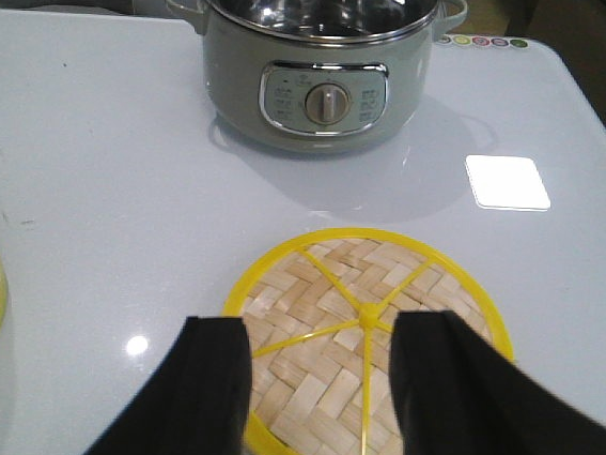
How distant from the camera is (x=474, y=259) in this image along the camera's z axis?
18.75 inches

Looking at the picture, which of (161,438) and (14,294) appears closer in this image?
(161,438)

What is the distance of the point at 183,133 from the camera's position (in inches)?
22.63

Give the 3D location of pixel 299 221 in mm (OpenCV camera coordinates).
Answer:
(-3, -6, 497)

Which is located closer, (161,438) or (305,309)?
(161,438)

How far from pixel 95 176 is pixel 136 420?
482 millimetres

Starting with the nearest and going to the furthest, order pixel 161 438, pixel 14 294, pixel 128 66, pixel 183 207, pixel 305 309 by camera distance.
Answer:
1. pixel 161 438
2. pixel 305 309
3. pixel 14 294
4. pixel 183 207
5. pixel 128 66

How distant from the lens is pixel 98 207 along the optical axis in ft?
1.621

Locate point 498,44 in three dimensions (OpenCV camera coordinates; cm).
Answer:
(28.0, -26.2, 74.4)

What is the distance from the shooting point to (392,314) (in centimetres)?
38.6

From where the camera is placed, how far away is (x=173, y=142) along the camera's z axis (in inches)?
22.17

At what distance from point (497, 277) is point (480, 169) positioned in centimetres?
14.5

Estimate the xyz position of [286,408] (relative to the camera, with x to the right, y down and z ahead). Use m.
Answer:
(-0.010, 0.116, 0.344)

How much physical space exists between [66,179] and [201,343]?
47.2 centimetres

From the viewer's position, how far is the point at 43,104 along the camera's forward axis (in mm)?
595

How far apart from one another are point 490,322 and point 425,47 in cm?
27.0

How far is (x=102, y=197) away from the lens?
0.503 m

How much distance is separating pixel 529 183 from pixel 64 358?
462 mm

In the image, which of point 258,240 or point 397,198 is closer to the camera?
point 258,240

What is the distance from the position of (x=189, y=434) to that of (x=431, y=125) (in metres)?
0.576

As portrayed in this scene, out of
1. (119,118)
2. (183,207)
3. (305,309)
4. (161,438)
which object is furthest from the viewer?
(119,118)

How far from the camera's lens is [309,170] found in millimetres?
545

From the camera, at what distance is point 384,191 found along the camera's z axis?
1.739 feet
